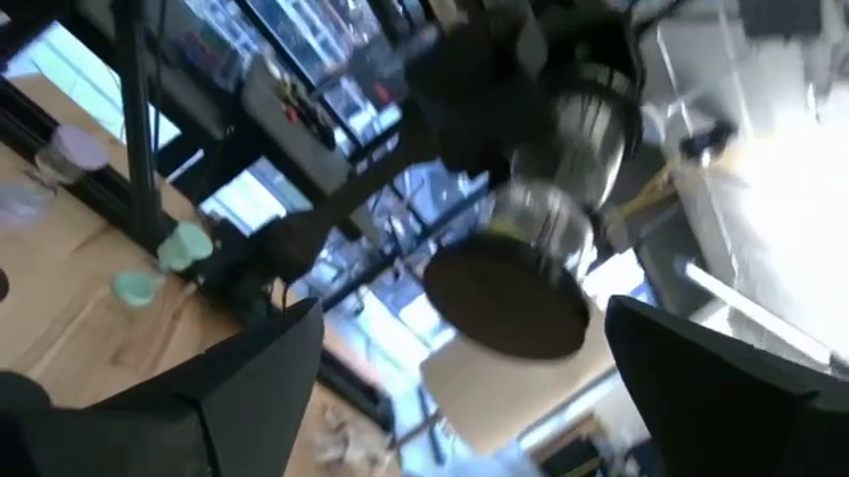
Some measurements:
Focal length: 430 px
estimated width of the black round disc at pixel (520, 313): 4.1 cm.
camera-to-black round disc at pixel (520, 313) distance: 10.7 cm.
